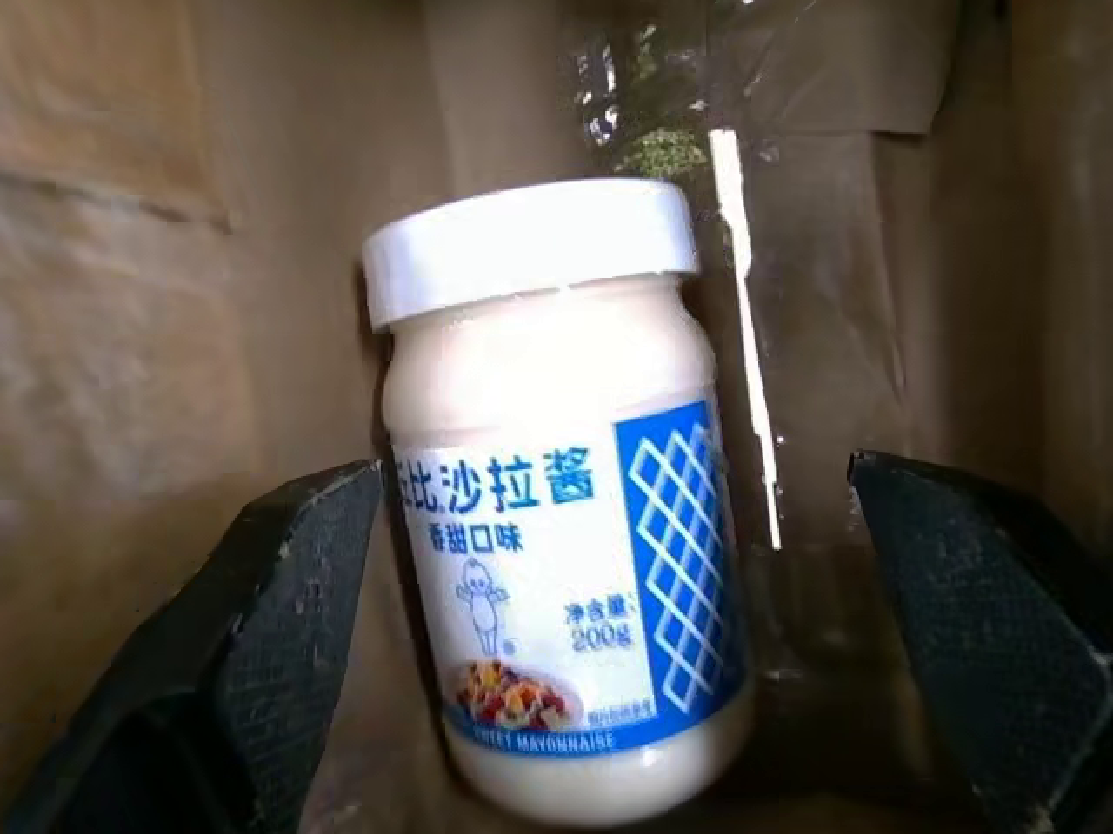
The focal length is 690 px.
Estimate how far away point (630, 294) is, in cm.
10.6
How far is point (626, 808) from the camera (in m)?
0.103
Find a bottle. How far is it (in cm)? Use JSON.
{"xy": [557, 523], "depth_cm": 10.0}
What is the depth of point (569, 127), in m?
0.146
